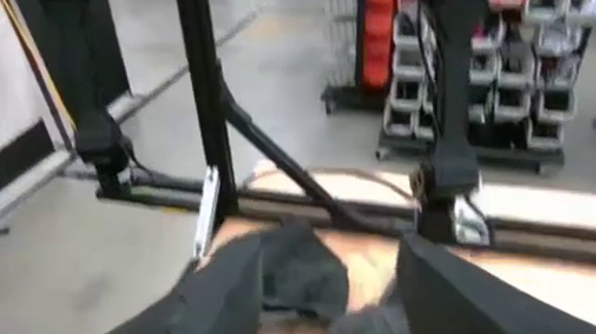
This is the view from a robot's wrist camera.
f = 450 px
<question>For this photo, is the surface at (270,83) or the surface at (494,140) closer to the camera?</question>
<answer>Between the surface at (270,83) and the surface at (494,140), the one more in the foreground is the surface at (494,140).</answer>
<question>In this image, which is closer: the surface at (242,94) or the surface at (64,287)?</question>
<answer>The nearer to the camera, of the surface at (242,94) and the surface at (64,287), is the surface at (64,287).</answer>
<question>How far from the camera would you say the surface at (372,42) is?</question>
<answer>Looking through the camera, the surface at (372,42) is about 2.78 metres away.</answer>
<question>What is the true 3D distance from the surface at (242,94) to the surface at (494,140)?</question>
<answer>Between the surface at (242,94) and the surface at (494,140), the distance is 1.74 metres.</answer>
